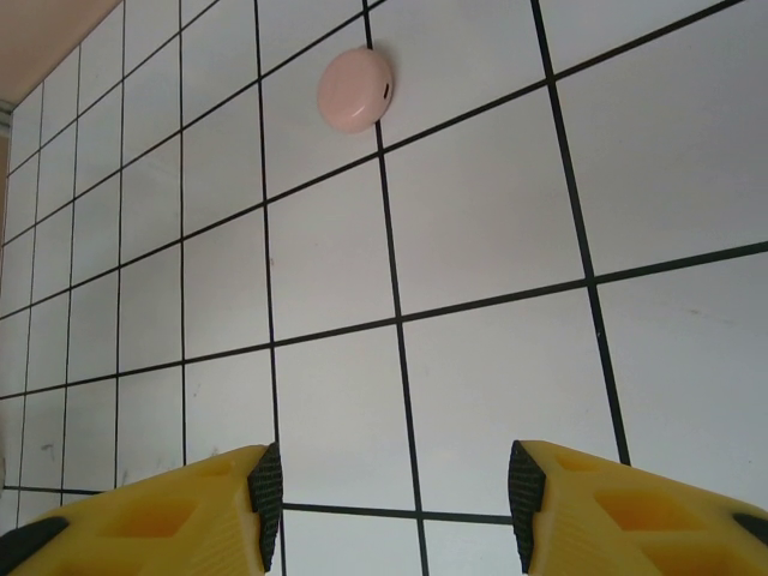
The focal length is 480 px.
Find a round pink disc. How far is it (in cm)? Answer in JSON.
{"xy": [355, 90], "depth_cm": 27.2}
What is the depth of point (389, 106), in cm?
28.0
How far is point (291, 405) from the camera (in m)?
0.295
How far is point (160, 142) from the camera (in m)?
0.425
